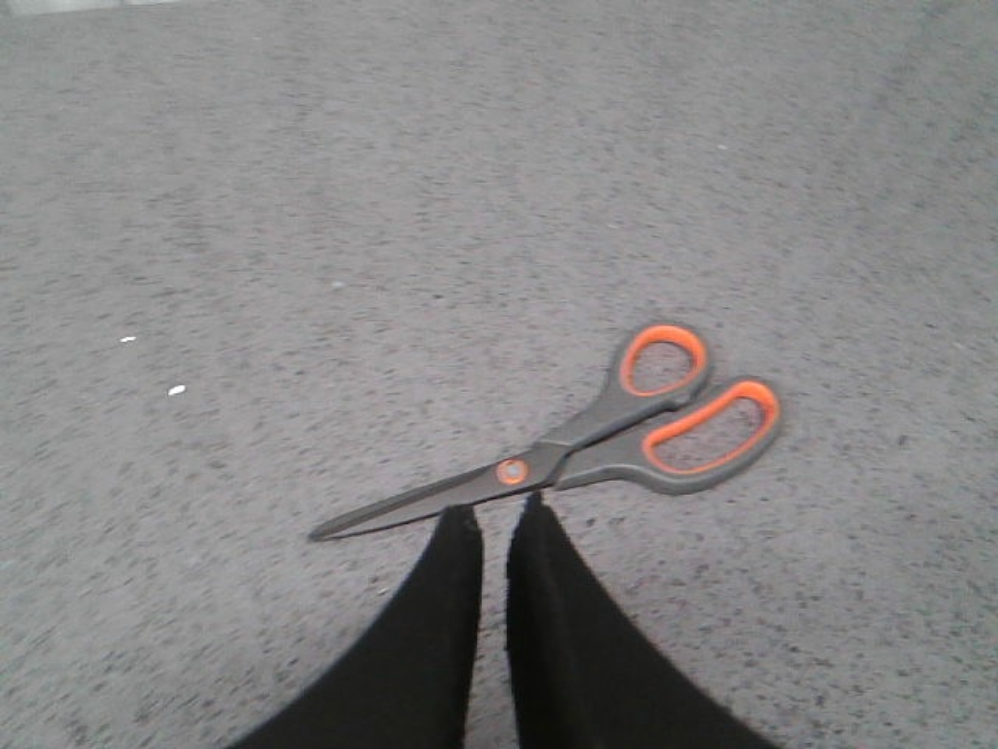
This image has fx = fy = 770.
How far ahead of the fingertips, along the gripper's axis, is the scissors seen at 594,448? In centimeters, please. That'd be 18.1cm.
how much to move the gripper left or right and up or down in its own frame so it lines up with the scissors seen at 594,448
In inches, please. Move the gripper 1.6in right and 3.1in down.
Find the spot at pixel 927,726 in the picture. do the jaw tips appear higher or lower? In the picture, the jaw tips appear higher than the spot at pixel 927,726.
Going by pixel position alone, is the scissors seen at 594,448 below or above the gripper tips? The scissors seen at 594,448 appears above the gripper tips in the image.
